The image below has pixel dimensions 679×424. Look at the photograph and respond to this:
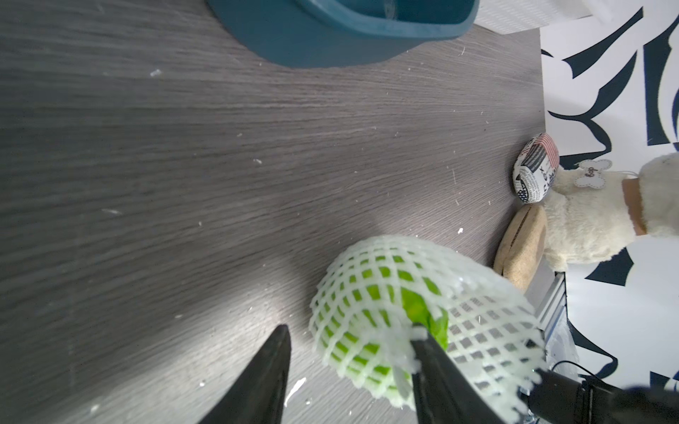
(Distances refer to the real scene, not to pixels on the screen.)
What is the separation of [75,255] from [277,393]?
0.09 metres

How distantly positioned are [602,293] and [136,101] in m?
0.82

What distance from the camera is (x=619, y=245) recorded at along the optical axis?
34.5 cm

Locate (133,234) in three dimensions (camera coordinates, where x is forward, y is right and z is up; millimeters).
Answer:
(96, -86, -11)

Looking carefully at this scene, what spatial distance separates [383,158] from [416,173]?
0.141 feet

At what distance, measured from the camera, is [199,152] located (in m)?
0.11

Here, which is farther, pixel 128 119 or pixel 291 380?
pixel 291 380

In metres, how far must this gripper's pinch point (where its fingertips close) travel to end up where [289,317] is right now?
0.05

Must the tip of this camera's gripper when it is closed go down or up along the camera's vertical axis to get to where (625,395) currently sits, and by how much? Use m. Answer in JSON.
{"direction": "down", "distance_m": 0.156}

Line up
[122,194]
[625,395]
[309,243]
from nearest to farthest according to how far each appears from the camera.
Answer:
[122,194] → [309,243] → [625,395]

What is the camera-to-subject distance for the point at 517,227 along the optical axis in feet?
1.07

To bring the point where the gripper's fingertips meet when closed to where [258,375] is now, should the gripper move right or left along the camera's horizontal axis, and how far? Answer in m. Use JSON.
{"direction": "left", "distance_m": 0.025}

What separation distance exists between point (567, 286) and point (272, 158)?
0.75m

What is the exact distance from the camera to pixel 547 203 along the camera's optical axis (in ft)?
1.25

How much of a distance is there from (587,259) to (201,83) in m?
0.53

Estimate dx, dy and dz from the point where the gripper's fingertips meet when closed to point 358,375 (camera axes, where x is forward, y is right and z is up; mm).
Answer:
(11, 6, -21)

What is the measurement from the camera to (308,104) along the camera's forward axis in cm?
14.5

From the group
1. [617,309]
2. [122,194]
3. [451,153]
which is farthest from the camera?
[617,309]

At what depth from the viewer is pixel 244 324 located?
0.12 m

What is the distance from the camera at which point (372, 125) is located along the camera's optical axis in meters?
0.18

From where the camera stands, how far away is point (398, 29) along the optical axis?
0.321 ft

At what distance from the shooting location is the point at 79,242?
0.09 m

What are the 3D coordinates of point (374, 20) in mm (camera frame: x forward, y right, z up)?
(89, 11, 65)

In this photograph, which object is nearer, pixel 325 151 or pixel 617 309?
pixel 325 151

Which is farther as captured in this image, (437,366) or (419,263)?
(419,263)

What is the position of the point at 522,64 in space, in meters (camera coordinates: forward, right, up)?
(0.397, 0.296, 0.219)

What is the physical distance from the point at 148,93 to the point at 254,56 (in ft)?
0.17
